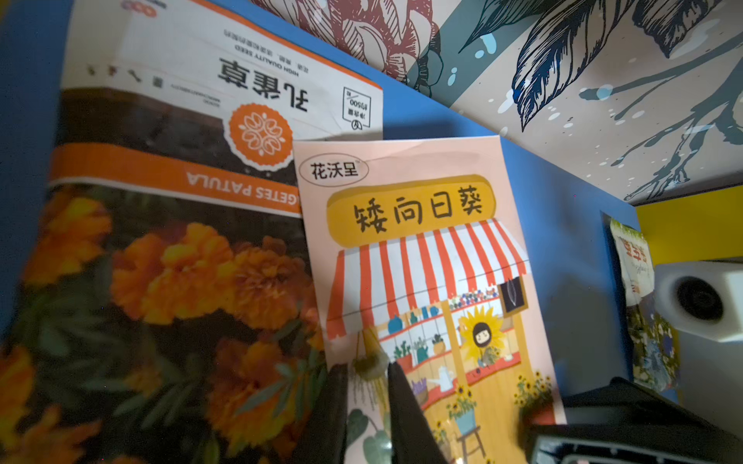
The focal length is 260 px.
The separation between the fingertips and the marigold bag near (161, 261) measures 7 centimetres.
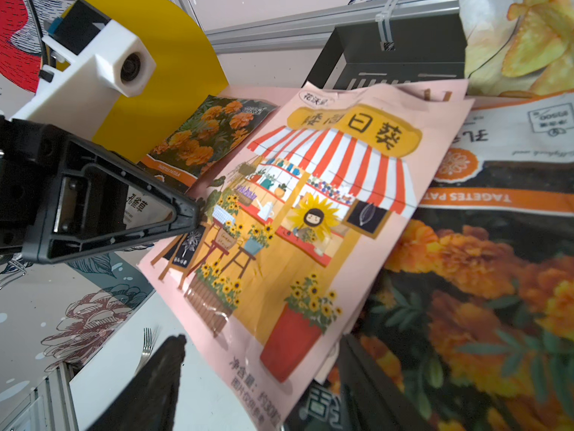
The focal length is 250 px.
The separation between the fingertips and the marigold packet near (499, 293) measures 9 centimetres.
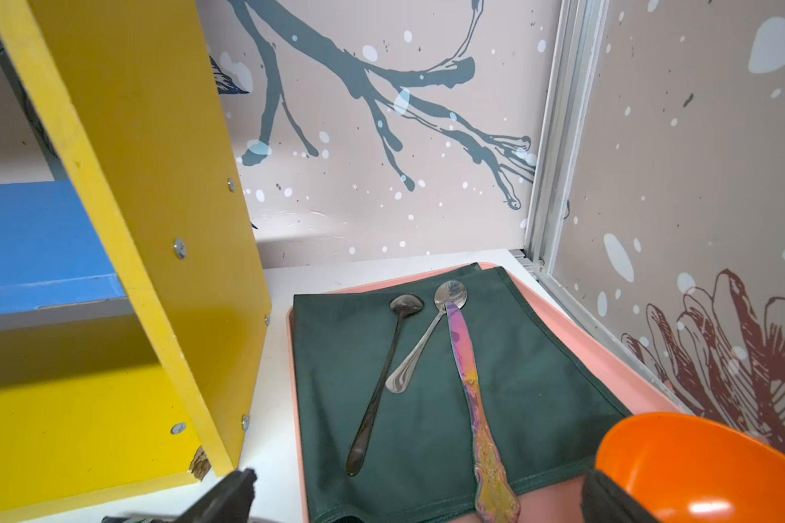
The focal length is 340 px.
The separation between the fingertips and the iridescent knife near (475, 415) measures 17 centimetres.
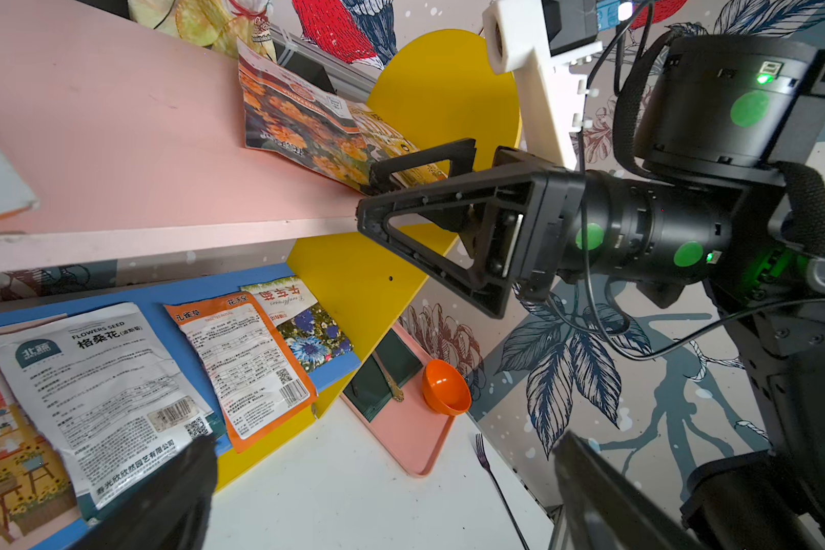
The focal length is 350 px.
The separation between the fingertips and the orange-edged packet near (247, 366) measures 35 centimetres.
